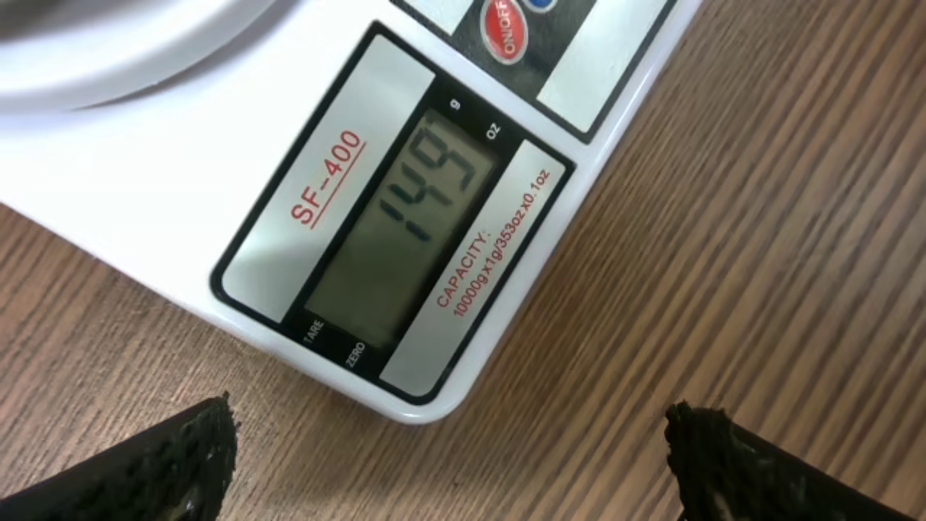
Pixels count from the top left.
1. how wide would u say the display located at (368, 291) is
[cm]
Close to 2.0 cm.
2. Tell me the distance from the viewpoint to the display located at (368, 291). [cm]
That's 10.4 cm.
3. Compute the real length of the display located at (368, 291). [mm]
51 mm, roughly.
